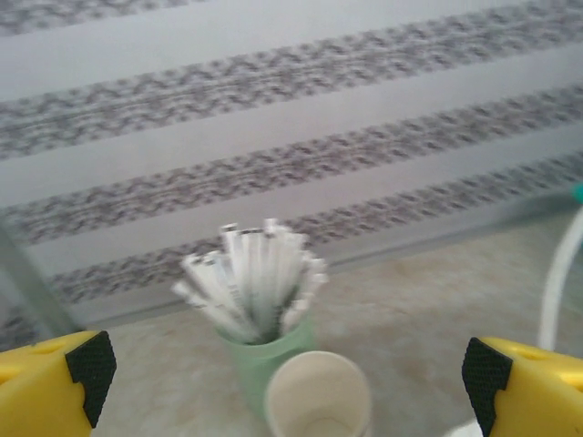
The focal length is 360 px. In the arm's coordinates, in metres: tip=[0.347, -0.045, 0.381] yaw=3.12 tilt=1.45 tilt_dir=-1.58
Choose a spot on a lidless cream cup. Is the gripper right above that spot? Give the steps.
Lidless cream cup: pixel (319, 396)
Going straight down, the gripper lands: below the picture
Offset right in the picture ≈ 0.000 m
Offset up in the picture ≈ 0.147 m
Picture right, in the arm's axes = (cos(yaw), sin(yaw)) = (cos(3.12), sin(3.12)) = (-1.000, 0.022)
Picture up, in the arm's axes = (-sin(yaw), cos(yaw)) = (-0.022, -1.000)
Move = offset right × picture right + offset up × picture up = 0.000 × (-1.000, 0.022) + 0.147 × (-0.022, -1.000) = (-0.003, -0.147) m
New position = tip + move = (0.347, -0.045) + (-0.003, -0.147) = (0.344, -0.192) m
Distance to move = √((-0.003)² + (-0.147)²) = 0.147 m
Lined up (within 0.02 m)? 0.147 ≥ 0.02, so no
